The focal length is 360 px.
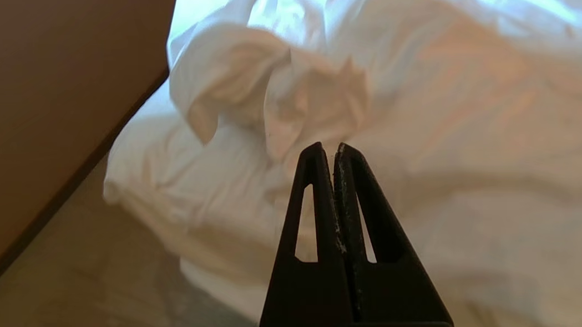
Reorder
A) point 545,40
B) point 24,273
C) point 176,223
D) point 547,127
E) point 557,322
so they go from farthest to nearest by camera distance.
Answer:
point 24,273 > point 176,223 > point 545,40 > point 547,127 > point 557,322

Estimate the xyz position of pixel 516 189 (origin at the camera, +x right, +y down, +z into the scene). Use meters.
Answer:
(0.158, 0.018, 0.242)

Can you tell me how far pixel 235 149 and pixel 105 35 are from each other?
1.106m

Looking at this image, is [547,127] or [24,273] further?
[24,273]

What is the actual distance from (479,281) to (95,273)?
1.186 metres

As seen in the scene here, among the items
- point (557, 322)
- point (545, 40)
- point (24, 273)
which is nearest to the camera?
point (557, 322)

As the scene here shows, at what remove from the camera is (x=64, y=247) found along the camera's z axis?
4.033 feet

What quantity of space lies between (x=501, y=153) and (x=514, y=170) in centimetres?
1.6

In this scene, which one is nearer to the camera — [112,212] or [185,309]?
[185,309]

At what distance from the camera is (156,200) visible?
1.808 feet

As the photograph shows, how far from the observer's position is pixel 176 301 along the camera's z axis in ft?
3.305

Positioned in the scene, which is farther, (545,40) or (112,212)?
(112,212)

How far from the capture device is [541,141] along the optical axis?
0.817 feet

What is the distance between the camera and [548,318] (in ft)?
0.676

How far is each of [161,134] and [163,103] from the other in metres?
0.049

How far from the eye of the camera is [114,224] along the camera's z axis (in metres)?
1.221

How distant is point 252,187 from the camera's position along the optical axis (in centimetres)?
46.4

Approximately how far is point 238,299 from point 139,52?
1167 millimetres

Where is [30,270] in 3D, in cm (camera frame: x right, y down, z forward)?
(-86.0, 35.4, 122.2)

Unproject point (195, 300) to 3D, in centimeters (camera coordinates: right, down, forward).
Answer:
(-25.9, 37.5, 99.2)

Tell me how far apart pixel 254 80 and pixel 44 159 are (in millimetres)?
1146

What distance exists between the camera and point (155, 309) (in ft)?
3.323

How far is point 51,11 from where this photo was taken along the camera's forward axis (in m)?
1.148
